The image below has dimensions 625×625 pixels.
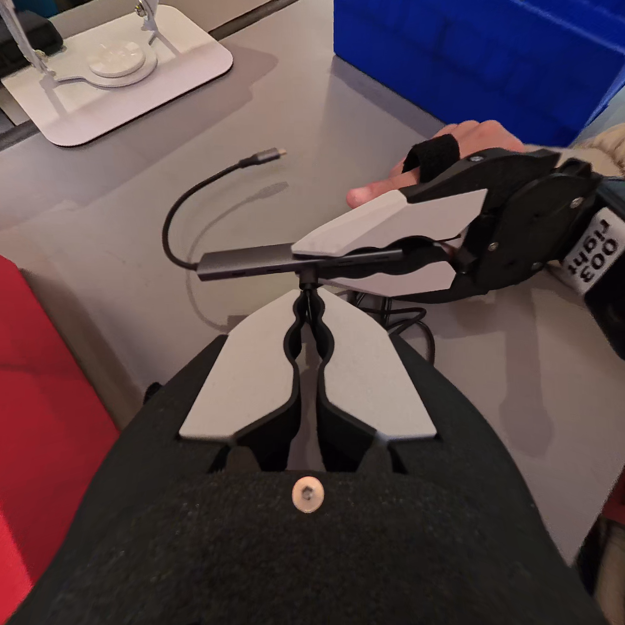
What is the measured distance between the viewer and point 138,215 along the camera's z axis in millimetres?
245

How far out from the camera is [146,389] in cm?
19.6

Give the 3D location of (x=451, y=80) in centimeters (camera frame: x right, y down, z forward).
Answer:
(13.6, -22.7, 25.7)

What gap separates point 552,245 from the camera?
0.515 ft

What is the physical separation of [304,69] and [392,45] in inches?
4.15

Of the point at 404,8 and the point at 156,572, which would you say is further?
the point at 404,8

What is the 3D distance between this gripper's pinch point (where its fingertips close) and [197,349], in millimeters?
116

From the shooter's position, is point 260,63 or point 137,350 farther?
point 260,63

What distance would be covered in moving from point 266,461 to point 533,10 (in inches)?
14.64

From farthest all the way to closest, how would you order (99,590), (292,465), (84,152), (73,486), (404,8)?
(84,152)
(404,8)
(292,465)
(73,486)
(99,590)

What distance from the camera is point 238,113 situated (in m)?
0.292

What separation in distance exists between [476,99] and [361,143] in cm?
11.2

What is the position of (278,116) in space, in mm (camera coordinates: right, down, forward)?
(-38, -219, 292)

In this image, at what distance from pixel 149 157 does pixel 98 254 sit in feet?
0.377

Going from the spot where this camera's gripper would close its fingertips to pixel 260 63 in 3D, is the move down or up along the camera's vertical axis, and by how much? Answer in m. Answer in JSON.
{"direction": "up", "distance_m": 0.293}

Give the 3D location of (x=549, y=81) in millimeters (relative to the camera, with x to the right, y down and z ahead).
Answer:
(188, -183, 208)

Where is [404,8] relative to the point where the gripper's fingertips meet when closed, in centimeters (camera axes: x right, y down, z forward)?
(8.7, -27.0, 9.9)

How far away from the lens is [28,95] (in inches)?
11.26

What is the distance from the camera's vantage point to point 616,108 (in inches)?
12.15

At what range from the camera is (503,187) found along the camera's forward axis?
0.130 metres

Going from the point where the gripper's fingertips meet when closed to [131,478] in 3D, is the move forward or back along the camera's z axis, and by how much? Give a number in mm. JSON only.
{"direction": "back", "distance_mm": 88}

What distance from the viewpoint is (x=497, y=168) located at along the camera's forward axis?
12.3 centimetres

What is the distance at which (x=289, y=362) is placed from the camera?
0.274 ft

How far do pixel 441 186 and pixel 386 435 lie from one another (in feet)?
0.384

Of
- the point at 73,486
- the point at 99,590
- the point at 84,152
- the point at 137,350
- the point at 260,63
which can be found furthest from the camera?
the point at 260,63

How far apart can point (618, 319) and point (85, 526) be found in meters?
0.197
